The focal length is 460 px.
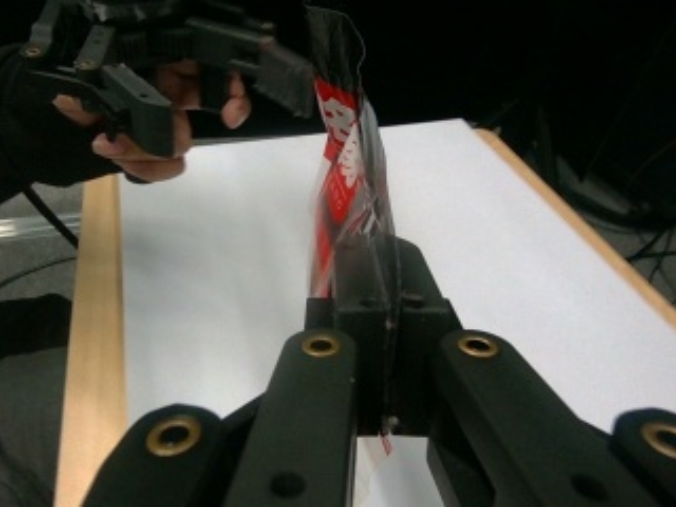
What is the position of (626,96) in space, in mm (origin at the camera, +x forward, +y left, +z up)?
(1407, -875, 478)

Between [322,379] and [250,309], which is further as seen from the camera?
[250,309]

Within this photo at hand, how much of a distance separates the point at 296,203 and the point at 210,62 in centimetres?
29.9

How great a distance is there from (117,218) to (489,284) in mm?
414

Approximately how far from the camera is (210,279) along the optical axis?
445 mm

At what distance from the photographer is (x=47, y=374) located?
0.41 meters

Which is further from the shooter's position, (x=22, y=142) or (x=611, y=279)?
(x=611, y=279)

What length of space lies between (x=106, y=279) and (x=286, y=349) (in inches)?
17.44

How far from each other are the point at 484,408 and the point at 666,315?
52.8 centimetres

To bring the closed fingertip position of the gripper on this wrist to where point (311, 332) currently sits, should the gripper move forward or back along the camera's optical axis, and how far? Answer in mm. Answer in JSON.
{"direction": "back", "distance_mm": 37}

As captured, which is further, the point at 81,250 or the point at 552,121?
the point at 552,121

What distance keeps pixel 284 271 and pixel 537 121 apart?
135.9cm

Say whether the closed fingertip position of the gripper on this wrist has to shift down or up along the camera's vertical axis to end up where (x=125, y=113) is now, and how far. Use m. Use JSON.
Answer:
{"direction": "up", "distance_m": 0.064}

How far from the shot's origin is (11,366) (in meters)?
0.42

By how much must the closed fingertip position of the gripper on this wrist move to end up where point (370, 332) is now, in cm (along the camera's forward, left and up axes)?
(-3.3, 0.0, -0.7)

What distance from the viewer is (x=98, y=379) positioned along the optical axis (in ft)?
1.23

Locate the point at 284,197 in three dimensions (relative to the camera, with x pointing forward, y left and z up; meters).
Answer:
(0.544, 0.064, 0.066)

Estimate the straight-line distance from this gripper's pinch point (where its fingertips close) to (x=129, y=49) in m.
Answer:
0.20

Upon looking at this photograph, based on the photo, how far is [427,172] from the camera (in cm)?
60.6

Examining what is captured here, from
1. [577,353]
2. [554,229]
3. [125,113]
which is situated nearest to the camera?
[125,113]

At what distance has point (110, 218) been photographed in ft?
1.69

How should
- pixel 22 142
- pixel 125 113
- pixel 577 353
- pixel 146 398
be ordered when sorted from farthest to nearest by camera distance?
pixel 577 353, pixel 146 398, pixel 22 142, pixel 125 113

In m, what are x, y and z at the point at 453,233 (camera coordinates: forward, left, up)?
(0.524, -0.130, 0.023)

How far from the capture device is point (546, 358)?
16.30 inches

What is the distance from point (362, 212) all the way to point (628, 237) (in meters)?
1.72

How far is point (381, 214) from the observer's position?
0.10 meters

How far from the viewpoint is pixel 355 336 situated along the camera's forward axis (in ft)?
0.26
